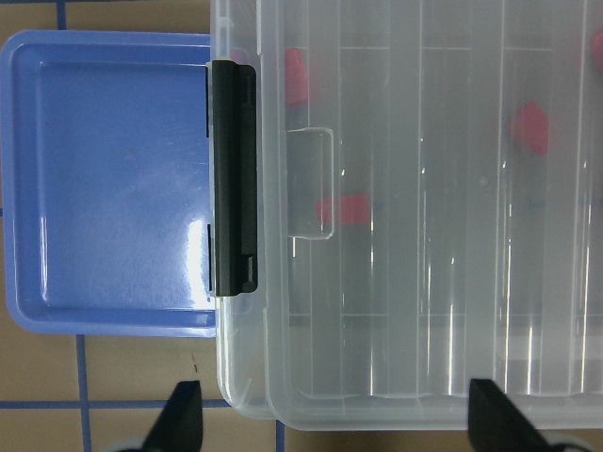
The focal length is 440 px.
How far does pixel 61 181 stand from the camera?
50.3 centimetres

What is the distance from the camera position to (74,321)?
1.631 feet

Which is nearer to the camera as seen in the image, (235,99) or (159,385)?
(235,99)

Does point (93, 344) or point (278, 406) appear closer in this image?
point (278, 406)

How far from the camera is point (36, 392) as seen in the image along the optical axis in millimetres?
528

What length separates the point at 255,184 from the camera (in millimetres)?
339

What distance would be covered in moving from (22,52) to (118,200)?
0.619ft

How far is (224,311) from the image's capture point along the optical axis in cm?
34.2

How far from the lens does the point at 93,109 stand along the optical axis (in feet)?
1.630

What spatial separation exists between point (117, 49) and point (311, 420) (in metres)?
0.428

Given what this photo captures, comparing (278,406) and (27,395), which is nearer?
(278,406)

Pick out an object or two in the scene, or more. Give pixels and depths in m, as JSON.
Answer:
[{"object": "tray", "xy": [105, 180], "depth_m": 0.503}, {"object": "latch", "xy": [233, 180], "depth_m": 0.333}]

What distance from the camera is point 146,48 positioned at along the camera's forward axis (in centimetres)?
47.5

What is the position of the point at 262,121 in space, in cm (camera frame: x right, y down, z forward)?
(-3.4, -8.1, 34.1)

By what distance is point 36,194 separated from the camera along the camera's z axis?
0.500 meters

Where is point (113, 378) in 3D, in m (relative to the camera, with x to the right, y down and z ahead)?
(-0.232, 0.184, 0.525)

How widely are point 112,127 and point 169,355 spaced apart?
0.903 feet

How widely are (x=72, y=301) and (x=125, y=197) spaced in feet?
0.463
